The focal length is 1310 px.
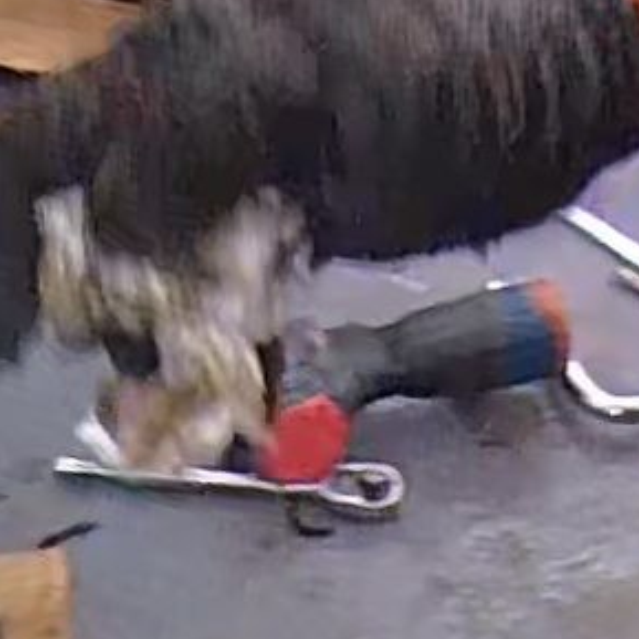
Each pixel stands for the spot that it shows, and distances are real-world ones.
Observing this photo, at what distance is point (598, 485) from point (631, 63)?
1.741 feet

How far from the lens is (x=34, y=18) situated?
37.97 inches

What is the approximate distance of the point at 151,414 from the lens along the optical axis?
0.969 ft

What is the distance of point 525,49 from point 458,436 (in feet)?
1.76

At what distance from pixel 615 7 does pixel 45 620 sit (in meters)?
0.53

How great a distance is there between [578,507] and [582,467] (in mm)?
25

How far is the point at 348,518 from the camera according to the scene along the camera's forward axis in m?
0.73

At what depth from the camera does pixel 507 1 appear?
0.795 feet

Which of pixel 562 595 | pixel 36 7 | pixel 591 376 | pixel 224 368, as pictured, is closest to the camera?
pixel 224 368

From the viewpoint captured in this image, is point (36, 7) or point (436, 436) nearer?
point (436, 436)

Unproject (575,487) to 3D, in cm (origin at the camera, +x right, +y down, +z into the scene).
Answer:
(14.6, 9.6, 75.9)

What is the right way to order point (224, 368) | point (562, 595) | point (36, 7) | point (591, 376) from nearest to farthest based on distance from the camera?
point (224, 368), point (562, 595), point (591, 376), point (36, 7)

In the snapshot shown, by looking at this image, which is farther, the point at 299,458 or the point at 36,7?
the point at 36,7

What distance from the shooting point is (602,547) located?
0.74 metres

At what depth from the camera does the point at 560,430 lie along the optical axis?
77.4 centimetres

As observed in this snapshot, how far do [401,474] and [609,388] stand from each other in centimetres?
14.2

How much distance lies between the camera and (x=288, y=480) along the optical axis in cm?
73.7

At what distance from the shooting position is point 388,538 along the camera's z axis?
725mm

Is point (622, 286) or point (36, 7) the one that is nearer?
point (622, 286)

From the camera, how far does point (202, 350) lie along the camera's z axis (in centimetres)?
29.3

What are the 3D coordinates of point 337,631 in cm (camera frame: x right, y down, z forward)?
(0.9, 16.4, 69.1)

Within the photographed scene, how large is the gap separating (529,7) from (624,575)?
53.3cm

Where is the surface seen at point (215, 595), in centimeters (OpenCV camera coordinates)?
(-5.6, 14.9, 70.4)
